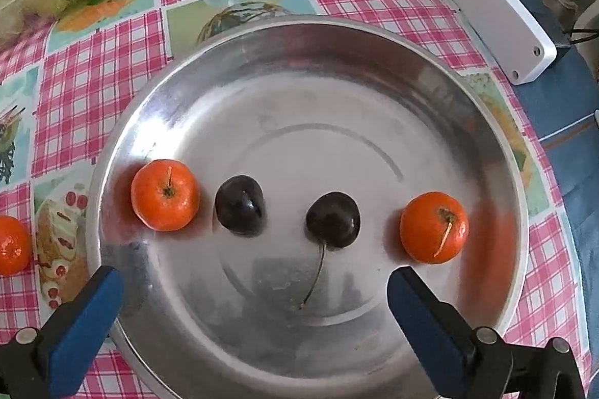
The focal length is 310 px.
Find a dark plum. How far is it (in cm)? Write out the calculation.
Location: (239, 198)
Opposite edges: (234, 176), (244, 235)
Apparent size = sqrt((244 - 234)^2 + (235 - 176)^2) = 60 px
Actual size: about 3.1 cm
Distance from the camera = focal length * actual size / apparent size = 310 * 3.1 / 60 = 16.0 cm
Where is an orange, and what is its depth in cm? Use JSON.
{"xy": [4, 242], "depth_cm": 14.9}
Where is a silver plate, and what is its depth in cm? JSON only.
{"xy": [312, 106], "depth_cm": 18.6}
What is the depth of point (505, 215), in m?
0.129
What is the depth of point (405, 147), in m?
0.172
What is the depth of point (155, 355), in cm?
12.7
